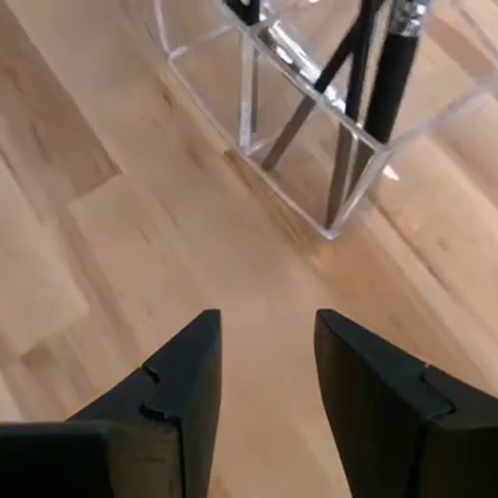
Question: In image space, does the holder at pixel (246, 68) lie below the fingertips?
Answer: No.

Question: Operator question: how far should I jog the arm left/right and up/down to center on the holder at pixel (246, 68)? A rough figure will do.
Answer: 0 centimeters left and 6 centimeters up, then it's aligned.

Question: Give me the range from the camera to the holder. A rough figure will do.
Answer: Looks like 23 centimeters.

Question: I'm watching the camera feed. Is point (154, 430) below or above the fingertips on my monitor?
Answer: In the image, point (154, 430) is below the fingertips.

